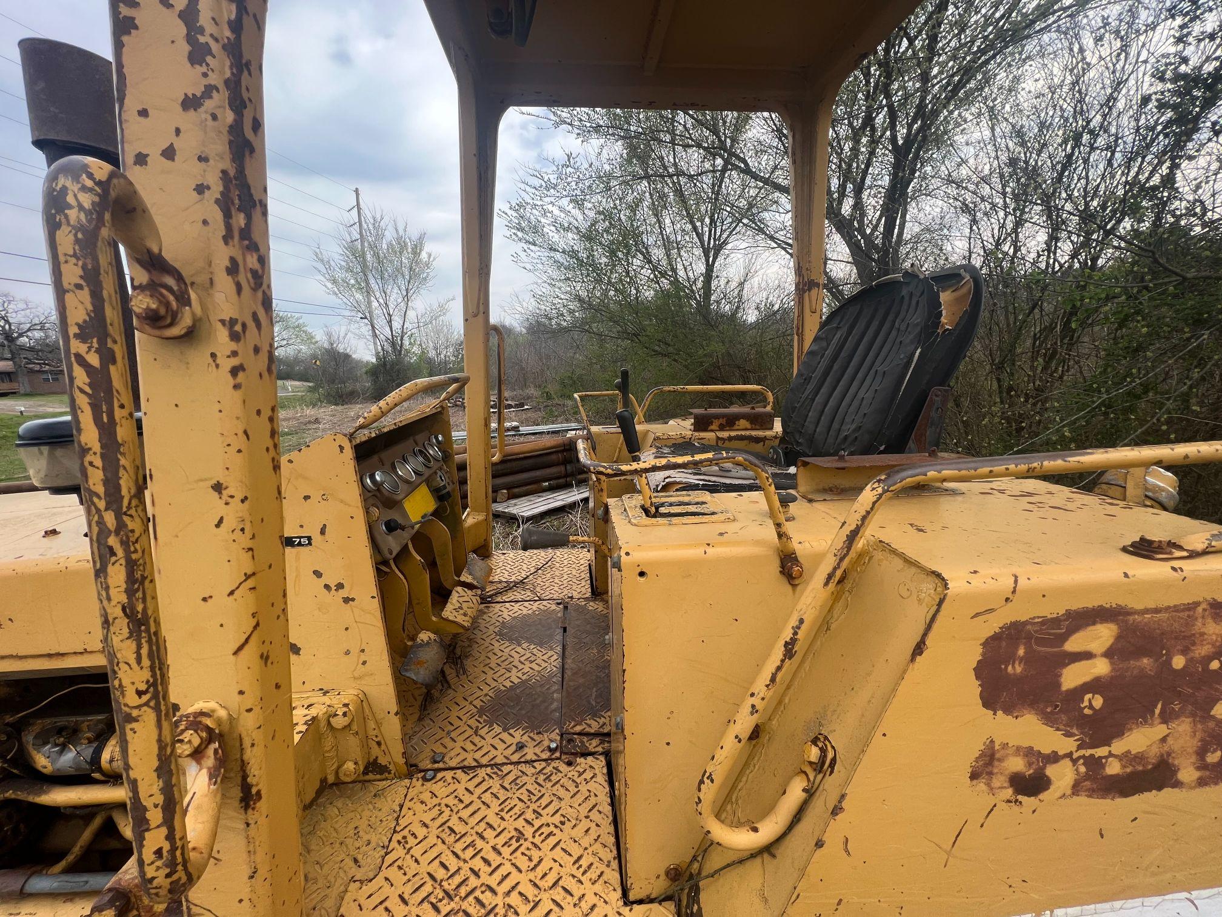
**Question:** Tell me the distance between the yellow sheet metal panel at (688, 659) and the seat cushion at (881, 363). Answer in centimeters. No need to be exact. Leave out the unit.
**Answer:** 87

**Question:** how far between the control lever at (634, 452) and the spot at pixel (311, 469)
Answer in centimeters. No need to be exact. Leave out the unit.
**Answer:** 64

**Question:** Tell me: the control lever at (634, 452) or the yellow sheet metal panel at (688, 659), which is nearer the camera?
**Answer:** yellow sheet metal panel

